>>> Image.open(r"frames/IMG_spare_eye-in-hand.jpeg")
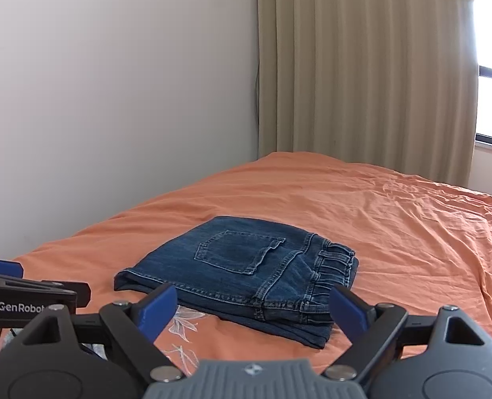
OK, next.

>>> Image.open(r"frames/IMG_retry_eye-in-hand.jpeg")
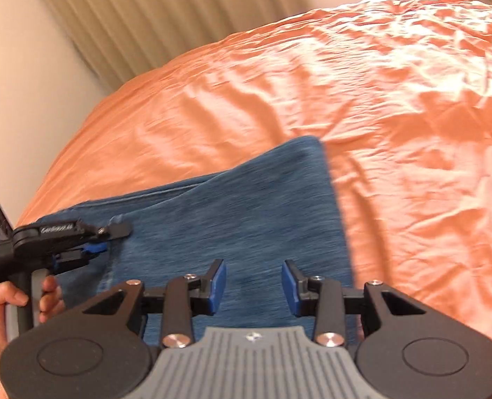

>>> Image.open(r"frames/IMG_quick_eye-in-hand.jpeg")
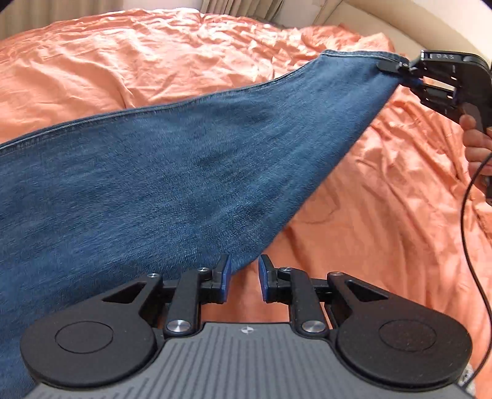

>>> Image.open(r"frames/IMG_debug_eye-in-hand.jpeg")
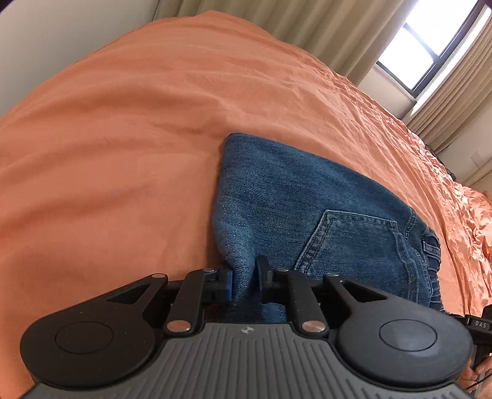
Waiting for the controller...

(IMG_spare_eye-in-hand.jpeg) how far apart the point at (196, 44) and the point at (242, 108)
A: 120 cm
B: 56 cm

B

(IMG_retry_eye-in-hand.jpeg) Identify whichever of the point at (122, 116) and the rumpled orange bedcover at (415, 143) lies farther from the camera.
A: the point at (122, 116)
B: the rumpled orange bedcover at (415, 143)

A

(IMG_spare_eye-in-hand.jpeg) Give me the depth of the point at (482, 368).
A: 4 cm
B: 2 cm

A

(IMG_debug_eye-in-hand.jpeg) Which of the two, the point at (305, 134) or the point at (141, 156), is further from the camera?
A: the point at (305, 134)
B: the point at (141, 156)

A

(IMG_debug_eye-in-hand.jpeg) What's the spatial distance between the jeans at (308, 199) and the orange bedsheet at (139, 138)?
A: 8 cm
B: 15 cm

B

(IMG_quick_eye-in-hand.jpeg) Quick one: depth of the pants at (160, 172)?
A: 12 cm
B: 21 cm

B

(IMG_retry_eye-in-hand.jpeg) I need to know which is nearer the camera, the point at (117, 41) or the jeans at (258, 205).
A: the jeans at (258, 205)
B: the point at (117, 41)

A

